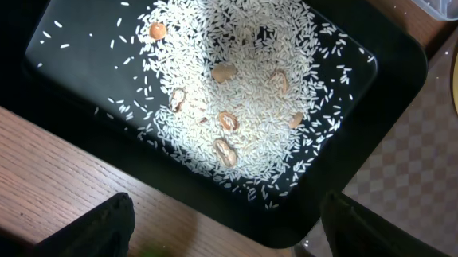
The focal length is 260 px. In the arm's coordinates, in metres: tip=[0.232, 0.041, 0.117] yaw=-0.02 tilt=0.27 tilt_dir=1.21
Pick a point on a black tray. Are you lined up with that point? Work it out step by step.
Black tray: at (13, 2)
Where the gripper would land: (211, 125)
Error right in the image ≈ -0.129 m
Error up in the image ≈ 0.088 m
Image right, in the arm's axes = (cos(yaw), sin(yaw)) = (cos(-0.02), sin(-0.02)) = (1.000, -0.020)
Image up, in the arm's axes = (-sin(yaw), cos(yaw)) = (0.020, 1.000)
Move = error right × image right + error up × image up = -0.129 × (1.000, -0.020) + 0.088 × (0.020, 1.000) = (-0.127, 0.091) m
Goal = tip + move = (0.232, 0.041) + (-0.127, 0.091) = (0.105, 0.132) m
Length of the move = √((-0.127)² + 0.091²) = 0.156 m
Lined up (within 0.02 m)? 0.156 ≥ 0.02, so no
